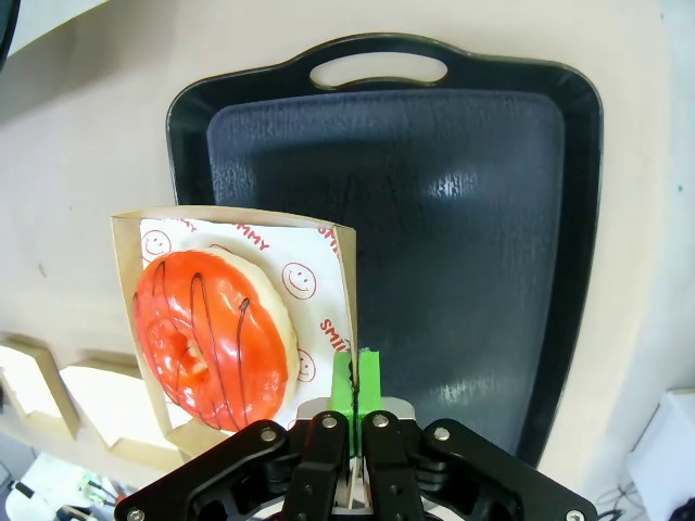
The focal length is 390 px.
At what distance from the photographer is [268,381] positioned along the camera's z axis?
0.145 meters

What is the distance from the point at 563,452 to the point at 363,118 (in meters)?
0.372

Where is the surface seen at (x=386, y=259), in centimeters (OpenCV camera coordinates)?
(2.6, -0.7, 27.7)

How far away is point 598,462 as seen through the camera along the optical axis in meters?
0.345

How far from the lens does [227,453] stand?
0.088 metres

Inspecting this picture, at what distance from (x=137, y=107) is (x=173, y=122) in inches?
2.39

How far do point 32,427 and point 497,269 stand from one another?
72.6cm

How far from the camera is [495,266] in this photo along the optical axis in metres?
0.269

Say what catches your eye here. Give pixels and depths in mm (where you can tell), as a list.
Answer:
- table [88,130]: 271 mm
- box [234,220]
- black tray [467,217]: 259 mm

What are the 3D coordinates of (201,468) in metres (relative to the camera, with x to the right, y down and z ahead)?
(-0.036, 0.048, 0.083)

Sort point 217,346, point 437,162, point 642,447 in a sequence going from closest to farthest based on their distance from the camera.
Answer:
point 217,346, point 437,162, point 642,447

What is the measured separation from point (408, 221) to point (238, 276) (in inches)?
6.03

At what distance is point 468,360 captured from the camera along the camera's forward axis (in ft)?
0.987

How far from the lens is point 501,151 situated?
0.785 ft

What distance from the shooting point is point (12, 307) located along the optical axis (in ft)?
1.203

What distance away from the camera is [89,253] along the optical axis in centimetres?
31.6

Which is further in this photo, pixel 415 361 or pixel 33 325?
pixel 33 325

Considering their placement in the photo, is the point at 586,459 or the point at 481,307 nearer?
the point at 481,307
